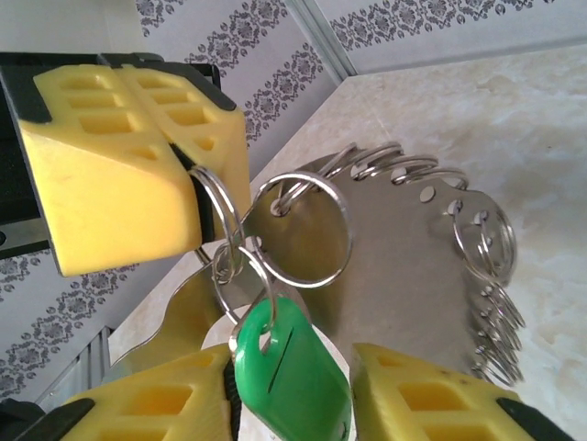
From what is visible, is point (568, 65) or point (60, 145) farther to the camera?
point (568, 65)

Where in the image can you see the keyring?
[348,241]

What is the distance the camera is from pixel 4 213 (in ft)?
0.384

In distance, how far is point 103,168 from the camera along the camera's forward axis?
68 mm

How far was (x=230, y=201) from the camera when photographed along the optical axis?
7.2 cm

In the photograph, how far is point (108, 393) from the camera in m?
0.067

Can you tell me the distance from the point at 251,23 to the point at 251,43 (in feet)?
0.118

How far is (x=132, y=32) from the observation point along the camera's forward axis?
0.402 feet

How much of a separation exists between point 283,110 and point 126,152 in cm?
73.8

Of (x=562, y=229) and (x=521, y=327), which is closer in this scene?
(x=521, y=327)

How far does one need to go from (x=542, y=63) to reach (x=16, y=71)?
0.512m

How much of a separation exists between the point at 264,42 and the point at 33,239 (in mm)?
692

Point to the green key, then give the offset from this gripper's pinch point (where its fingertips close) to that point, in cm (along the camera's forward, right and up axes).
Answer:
(292,377), offset (-1.4, -0.1, 0.2)

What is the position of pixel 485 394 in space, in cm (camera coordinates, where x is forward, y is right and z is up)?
(6.5, 3.5, -3.1)

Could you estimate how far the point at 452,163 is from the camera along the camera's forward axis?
1.329 feet

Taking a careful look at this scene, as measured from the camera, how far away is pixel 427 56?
2.016 feet

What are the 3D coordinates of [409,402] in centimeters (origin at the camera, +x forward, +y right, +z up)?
(7.1, 2.3, -3.5)

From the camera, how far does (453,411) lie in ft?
0.204

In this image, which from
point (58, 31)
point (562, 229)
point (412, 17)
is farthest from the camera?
point (412, 17)
